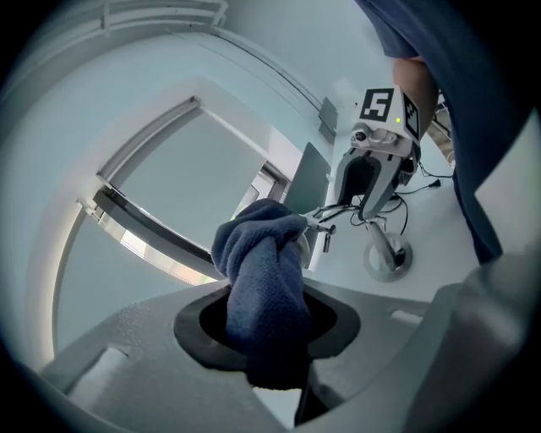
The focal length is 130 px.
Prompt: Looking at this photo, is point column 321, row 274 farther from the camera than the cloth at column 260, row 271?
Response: Yes.

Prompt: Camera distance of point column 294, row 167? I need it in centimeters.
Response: 85.9 cm, roughly.

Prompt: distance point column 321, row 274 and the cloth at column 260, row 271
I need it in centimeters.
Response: About 47.9 cm.

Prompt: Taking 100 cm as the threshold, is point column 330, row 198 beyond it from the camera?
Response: No.

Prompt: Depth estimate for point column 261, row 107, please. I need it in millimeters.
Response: Around 679 mm.

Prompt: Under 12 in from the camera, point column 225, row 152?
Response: No.

